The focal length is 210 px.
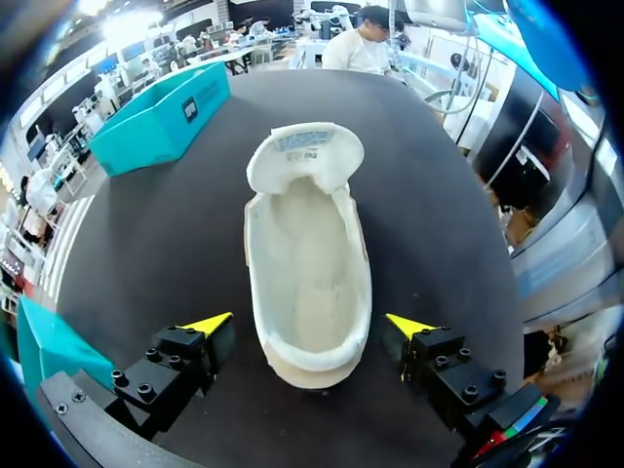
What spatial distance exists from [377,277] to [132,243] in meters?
0.385

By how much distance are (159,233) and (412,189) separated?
1.355 feet

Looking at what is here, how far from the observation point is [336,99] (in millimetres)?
469

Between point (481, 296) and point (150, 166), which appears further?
point (150, 166)

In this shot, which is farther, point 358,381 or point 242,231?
point 242,231

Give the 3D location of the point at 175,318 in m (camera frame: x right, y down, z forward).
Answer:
(-0.166, 0.098, 0.203)

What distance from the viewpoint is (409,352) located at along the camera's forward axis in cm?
6.9

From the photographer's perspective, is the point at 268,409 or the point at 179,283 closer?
the point at 268,409

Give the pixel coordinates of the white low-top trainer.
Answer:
(310, 283)

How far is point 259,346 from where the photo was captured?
0.635 ft

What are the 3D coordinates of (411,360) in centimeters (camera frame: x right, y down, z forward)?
(4.1, 4.9, 6.5)

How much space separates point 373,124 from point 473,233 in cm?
31.3

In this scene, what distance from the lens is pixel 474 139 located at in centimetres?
127.3

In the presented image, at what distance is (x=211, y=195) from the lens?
0.972ft

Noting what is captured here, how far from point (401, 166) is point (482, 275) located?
0.232 metres

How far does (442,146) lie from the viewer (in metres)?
0.373

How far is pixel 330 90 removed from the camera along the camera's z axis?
511 mm

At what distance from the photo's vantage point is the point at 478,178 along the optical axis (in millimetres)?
327
